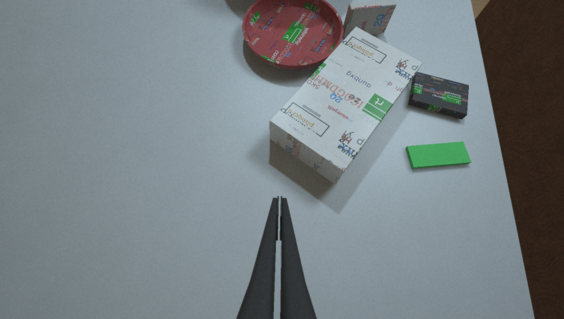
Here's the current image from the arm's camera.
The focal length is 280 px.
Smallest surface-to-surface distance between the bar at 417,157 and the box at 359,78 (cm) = 4.3
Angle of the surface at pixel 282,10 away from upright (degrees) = 89
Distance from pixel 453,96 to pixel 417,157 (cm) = 10.5
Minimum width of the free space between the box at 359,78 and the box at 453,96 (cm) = 0.4
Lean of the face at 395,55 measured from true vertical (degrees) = 90
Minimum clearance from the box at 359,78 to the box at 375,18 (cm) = 2.5
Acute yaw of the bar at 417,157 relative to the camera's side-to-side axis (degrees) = 6
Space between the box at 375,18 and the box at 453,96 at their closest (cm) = 8.6
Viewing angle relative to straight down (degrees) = 23
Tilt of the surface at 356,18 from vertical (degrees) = 0
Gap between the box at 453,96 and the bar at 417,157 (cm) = 3.6
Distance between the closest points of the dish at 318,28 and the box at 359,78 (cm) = 0.7
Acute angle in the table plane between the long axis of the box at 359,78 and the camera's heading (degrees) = 34
